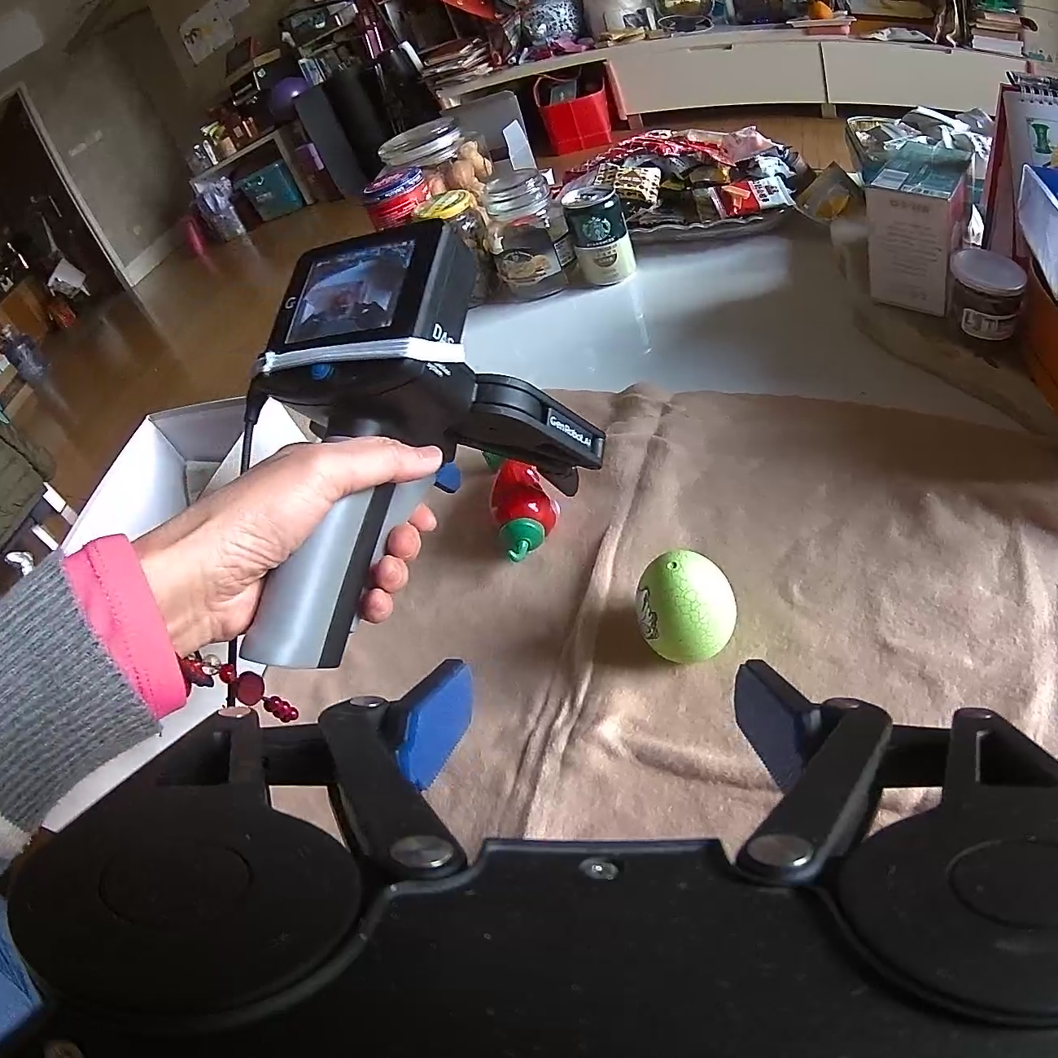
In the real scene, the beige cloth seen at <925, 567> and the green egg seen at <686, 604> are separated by 5.7 inches, point to point.
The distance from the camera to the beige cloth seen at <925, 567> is 11.9 inches.
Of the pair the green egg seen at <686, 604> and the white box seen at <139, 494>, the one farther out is the white box.
